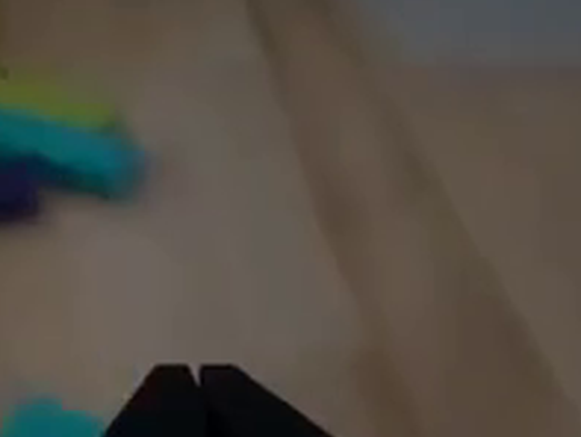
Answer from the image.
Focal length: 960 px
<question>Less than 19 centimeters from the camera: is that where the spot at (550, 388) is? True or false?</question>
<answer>False.</answer>
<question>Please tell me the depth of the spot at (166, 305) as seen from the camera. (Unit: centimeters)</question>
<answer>33.3</answer>
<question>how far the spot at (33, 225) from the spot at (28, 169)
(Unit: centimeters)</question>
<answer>2.3</answer>
